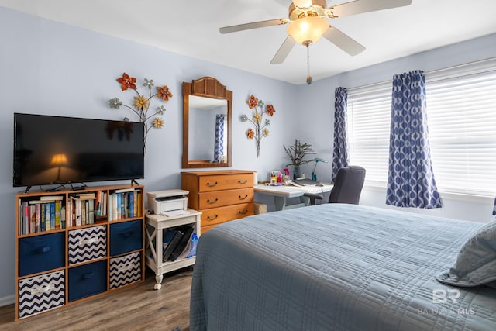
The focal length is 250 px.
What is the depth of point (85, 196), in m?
2.105
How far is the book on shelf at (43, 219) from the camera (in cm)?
195.7
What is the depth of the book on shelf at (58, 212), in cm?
201.8
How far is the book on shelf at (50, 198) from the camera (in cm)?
198.9
